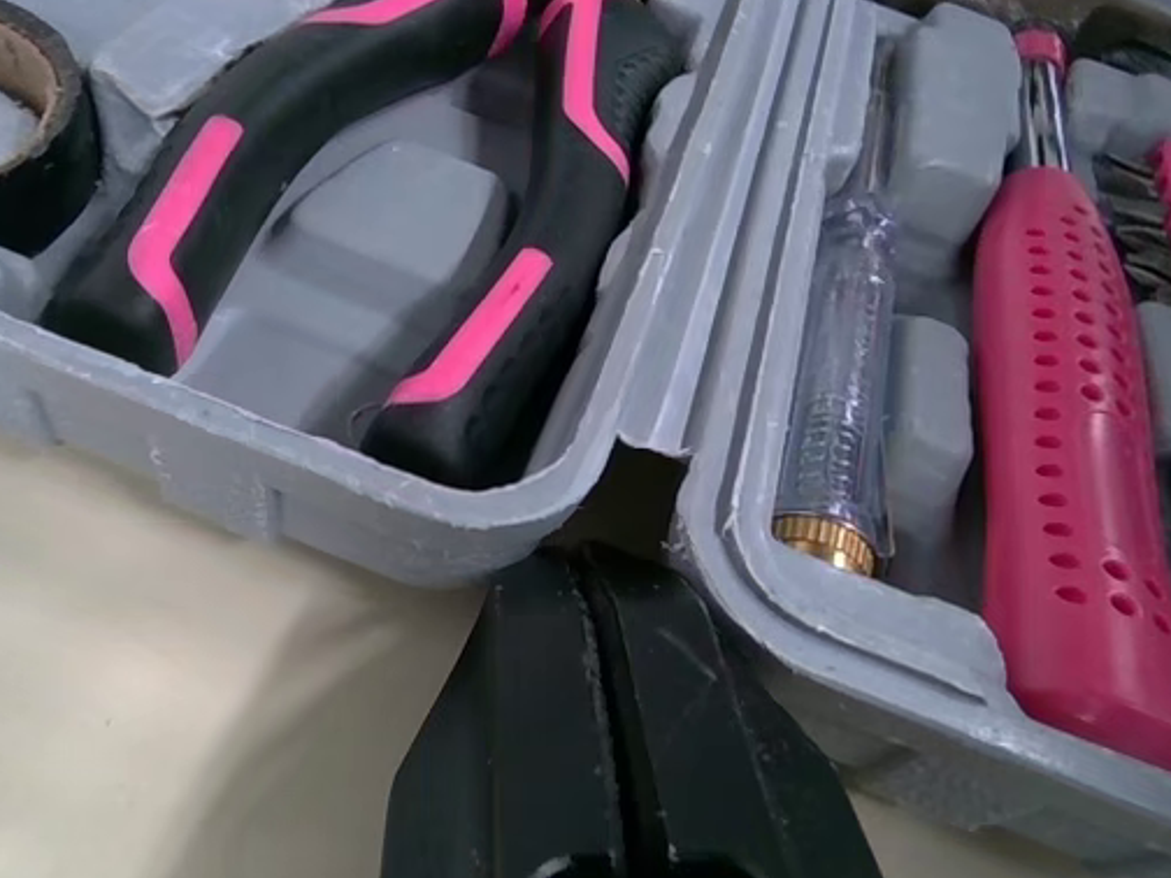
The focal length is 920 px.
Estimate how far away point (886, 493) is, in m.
0.098
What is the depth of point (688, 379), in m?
0.094
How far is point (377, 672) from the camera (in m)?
0.090
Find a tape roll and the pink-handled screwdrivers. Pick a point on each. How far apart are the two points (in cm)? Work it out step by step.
Tape roll: at (70, 149), depth: about 10.3 cm
Pink-handled screwdrivers: at (1090, 463), depth: about 10.1 cm
Offset across the image: about 12.0 cm
Depth offset = 10.3 - 10.1 = 0.2 cm
Total distance = sqrt(offset across the image^2 + depth offset^2) = sqrt(12.0^2 + 0.2^2) = 12.0 cm
